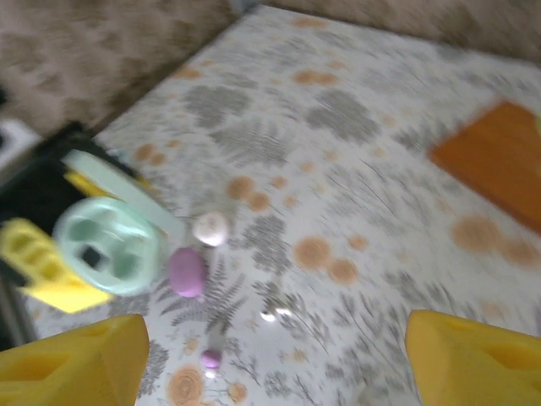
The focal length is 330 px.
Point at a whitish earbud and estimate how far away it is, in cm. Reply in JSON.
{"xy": [210, 227], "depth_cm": 41.6}
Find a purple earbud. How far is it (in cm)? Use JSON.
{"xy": [186, 271], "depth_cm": 38.5}
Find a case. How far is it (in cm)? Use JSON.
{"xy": [110, 245], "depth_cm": 16.5}
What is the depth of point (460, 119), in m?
0.427
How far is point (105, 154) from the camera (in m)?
0.196
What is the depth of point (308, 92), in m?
0.540
